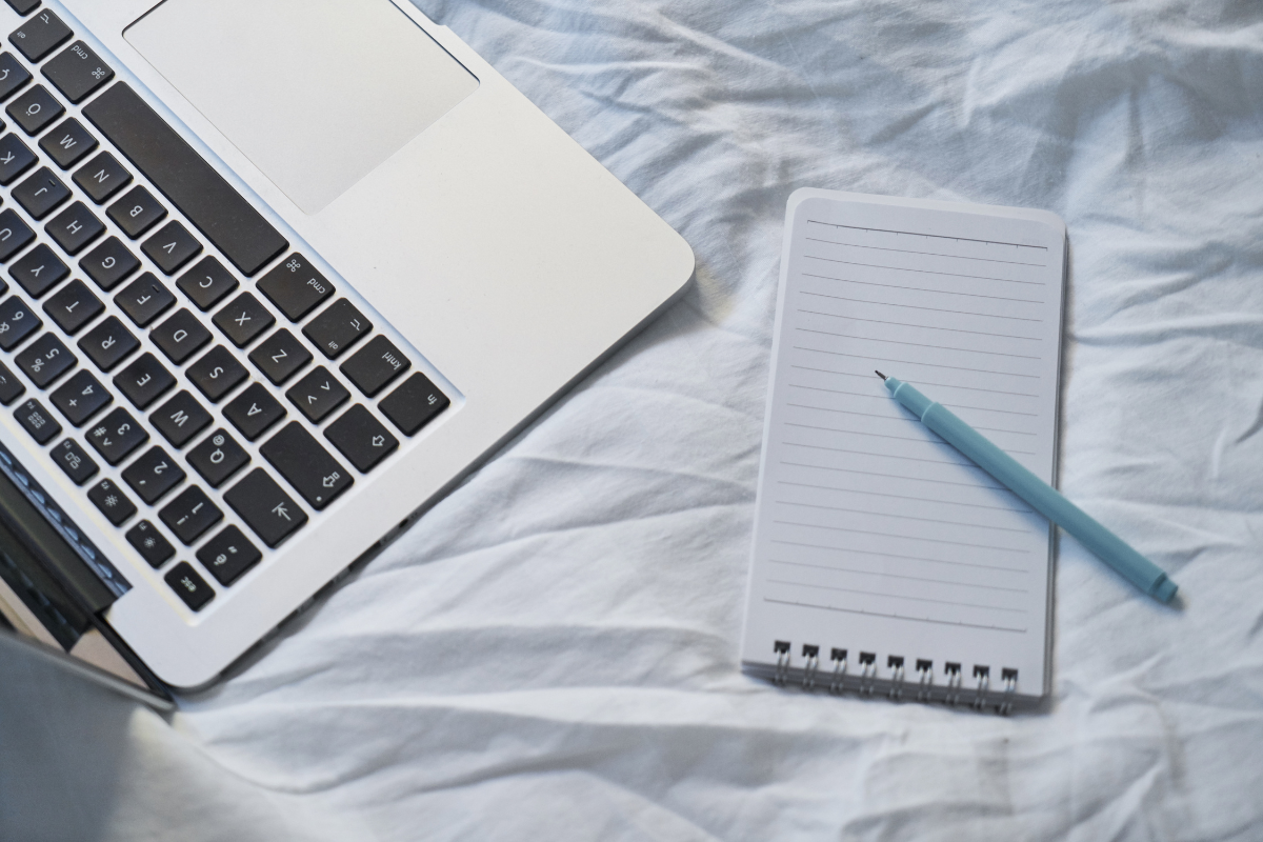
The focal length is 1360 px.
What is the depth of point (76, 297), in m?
0.507
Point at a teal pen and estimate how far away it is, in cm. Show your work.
Position in the image: (1036, 493)
Endpoints: (877, 374), (1173, 596)
Size in the image = √((1173 − 877)² + (596 − 374)²) = 370 px
True size ≈ 13.5 cm
Distance = focal length × true size / size in the image = 1360 × 13.5 / 370 = 49.6 cm
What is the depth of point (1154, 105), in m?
0.549
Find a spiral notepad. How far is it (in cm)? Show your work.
Position in the image: (893, 485)
Endpoints: (893, 697), (920, 201)
Size in the image = √((920 − 893)² + (697 − 201)²) = 497 px
True size ≈ 18.6 cm
Distance = focal length × true size / size in the image = 1360 × 18.6 / 497 = 50.9 cm
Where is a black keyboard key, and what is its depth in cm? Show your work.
Position in the image: (184, 178)
Endpoints: (101, 95), (267, 261)
Size in the image = √((267 − 101)² + (261 − 95)²) = 235 px
True size ≈ 9.1 cm
Distance = focal length × true size / size in the image = 1360 × 9.1 / 235 = 52.7 cm
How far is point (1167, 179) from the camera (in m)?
0.544
